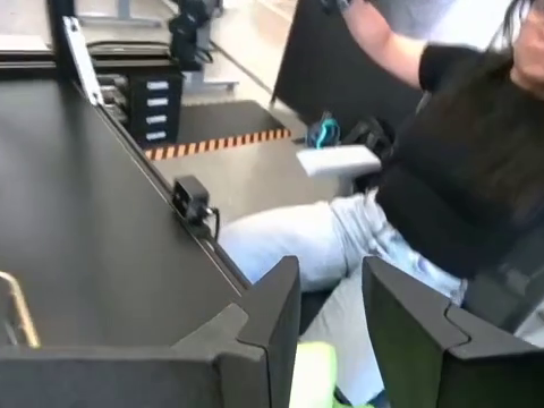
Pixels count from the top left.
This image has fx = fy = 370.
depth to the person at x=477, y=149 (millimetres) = 662
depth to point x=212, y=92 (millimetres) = 2766
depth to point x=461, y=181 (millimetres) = 677
